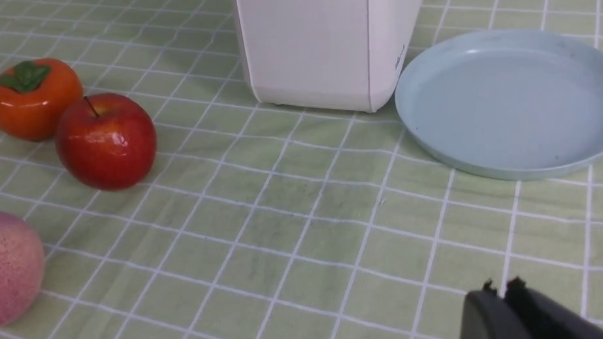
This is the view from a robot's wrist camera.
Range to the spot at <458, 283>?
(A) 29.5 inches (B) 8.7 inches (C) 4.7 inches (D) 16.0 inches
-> (D) 16.0 inches
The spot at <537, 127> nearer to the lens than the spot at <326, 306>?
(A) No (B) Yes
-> (A) No
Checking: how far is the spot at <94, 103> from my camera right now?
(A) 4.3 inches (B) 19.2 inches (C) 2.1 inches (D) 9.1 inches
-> (B) 19.2 inches
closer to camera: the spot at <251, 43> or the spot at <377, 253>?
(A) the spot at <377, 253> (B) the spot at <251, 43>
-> (A) the spot at <377, 253>
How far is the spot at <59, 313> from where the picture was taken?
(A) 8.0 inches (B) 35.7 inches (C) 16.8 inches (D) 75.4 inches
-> (C) 16.8 inches
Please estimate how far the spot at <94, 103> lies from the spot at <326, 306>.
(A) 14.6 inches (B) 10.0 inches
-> (B) 10.0 inches
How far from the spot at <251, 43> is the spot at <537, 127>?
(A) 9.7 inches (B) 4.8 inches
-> (A) 9.7 inches
